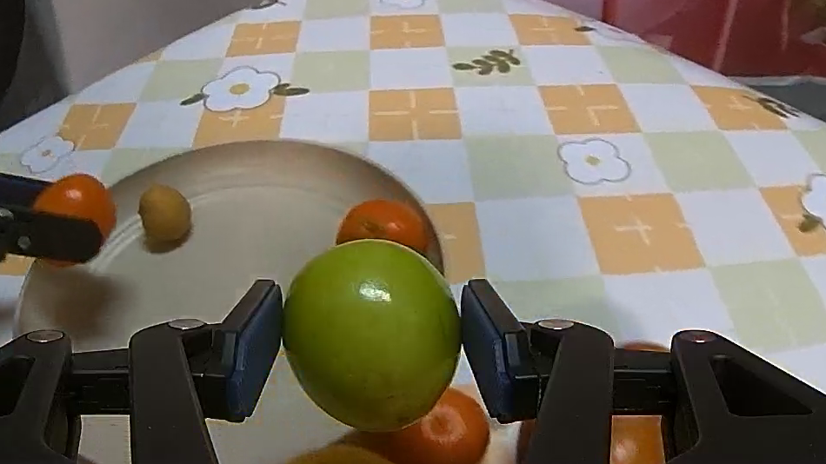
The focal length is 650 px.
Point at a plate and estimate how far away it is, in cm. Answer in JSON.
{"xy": [269, 204], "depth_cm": 33.4}
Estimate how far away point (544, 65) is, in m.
0.44
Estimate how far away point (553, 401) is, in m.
0.07
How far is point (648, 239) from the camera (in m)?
0.30
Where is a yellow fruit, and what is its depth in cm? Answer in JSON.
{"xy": [163, 208], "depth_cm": 31.0}
